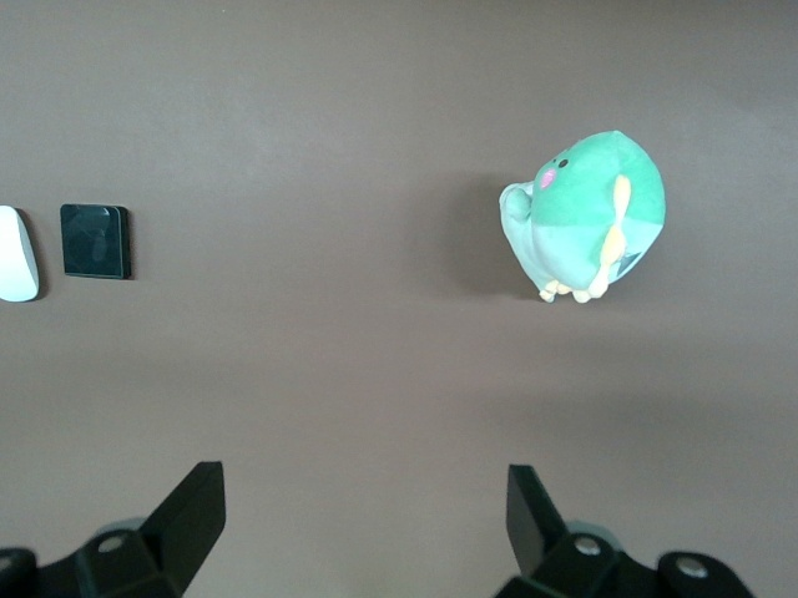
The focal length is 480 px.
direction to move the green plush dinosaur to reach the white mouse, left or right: left
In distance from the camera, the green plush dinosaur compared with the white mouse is closer.
